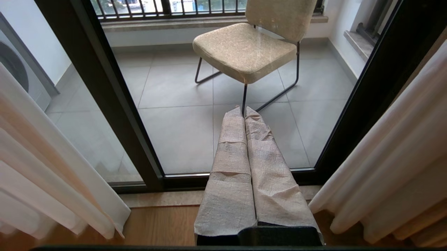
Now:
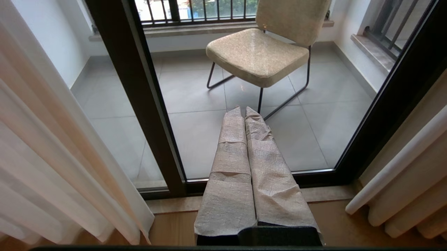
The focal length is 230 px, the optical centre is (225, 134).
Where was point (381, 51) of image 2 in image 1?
[372, 48]
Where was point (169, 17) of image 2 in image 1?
[160, 10]
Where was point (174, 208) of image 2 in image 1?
[150, 203]
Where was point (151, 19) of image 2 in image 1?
[142, 12]
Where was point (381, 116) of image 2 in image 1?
[356, 116]
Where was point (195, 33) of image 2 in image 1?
[186, 27]
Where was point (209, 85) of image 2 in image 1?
[197, 80]
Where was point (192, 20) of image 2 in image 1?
[183, 13]
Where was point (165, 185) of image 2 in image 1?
[141, 180]
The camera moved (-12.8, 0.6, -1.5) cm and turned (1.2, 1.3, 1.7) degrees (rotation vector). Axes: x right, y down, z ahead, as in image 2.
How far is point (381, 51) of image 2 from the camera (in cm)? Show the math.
In image 1: (372, 48)
Lens distortion: small
Without the rotation = (372, 48) rotated by (-1.2, -1.3, -1.7) degrees = (361, 50)
Parallax in x = 361 - 381 = -20 px
Pixels from centre = 361 - 225 = 136 px
Depth = (focal length * move right - pixels from centre * move ahead) / parallax = (230 * (-12.8) - 136 * (-1.5)) / (-20) = (-2944 - (-204)) / (-20) = -2740 / (-20) = 137.0 cm
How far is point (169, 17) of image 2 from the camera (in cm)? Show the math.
In image 1: (160, 10)
Lens distortion: small
Without the rotation = (160, 10) rotated by (-1.2, -1.3, -1.7) degrees = (151, 17)
Parallax in x = 151 - 169 = -18 px
Pixels from centre = 151 - 225 = -74 px
Depth = (focal length * move right - pixels from centre * move ahead) / parallax = (230 * (-12.8) - (-74) * (-1.5)) / (-18) = (-2944 - 111) / (-18) = -3055 / (-18) = 169.7 cm
